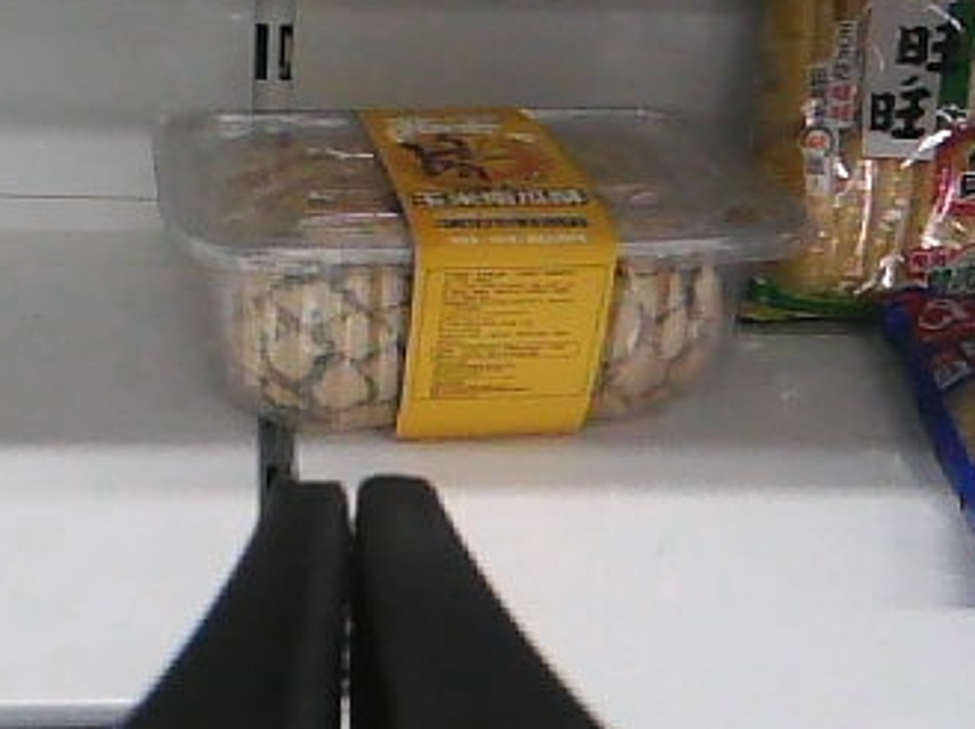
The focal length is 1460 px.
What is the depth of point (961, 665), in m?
0.455
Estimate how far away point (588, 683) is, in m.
0.444
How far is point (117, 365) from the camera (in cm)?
60.0
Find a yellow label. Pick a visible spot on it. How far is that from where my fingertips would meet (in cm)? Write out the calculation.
Where the fingertips would meet: pixel (356, 587), depth ≈ 12.0 cm
Yellow label: pixel (517, 244), depth ≈ 51.9 cm
Ahead = object depth − fingertip depth = 51.9 − 12.0 = 39.9 cm
Right of the fingertips ≈ 5.7 cm
Down from the fingertips ≈ -2.2 cm
Total distance = √(ahead² + right² + down²) = √(39.9² + 5.7² + (-2.2)²) = 40.4 cm
